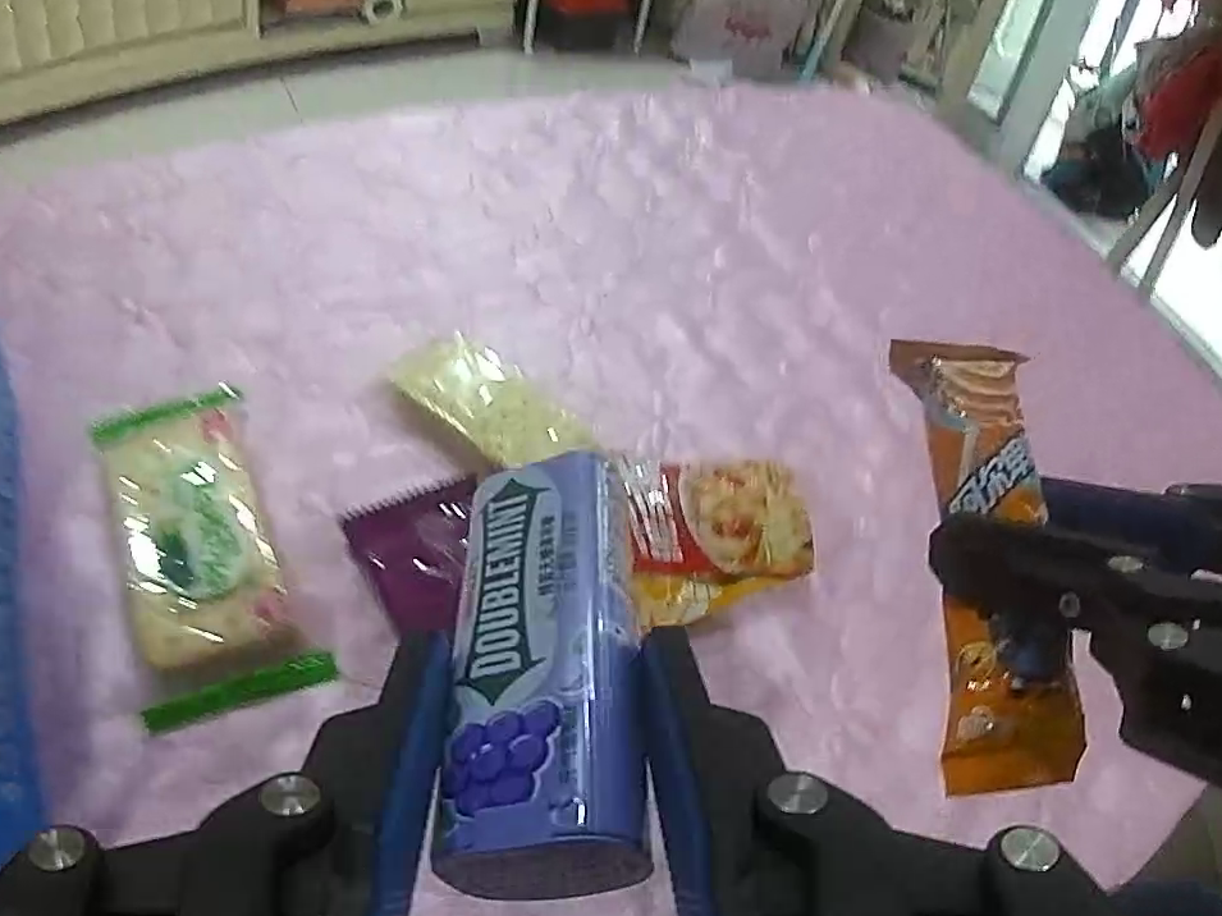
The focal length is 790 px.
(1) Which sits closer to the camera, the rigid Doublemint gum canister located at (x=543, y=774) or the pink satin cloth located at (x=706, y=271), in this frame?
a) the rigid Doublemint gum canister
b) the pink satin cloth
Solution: a
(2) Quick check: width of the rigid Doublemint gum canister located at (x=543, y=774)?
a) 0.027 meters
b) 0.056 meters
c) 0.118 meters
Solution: a
